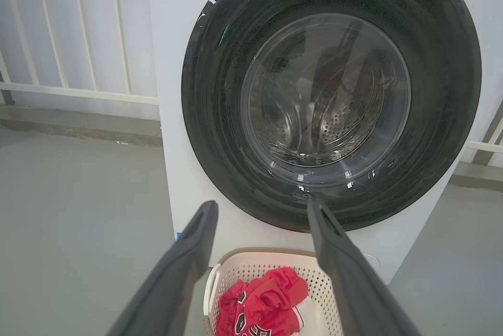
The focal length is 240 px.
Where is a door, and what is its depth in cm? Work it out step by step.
Position in the image: (440, 94)
Edge pixels: (183, 115), (474, 115)
Size in pixels = 474 - 183 = 291 px
Physical size ≈ 46.4 cm
Depth = focal length * physical size / size in pixels = 240 * 46.4 / 291 = 38.3 cm
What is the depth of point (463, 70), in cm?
32.8
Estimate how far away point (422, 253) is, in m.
0.779
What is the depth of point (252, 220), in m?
0.542
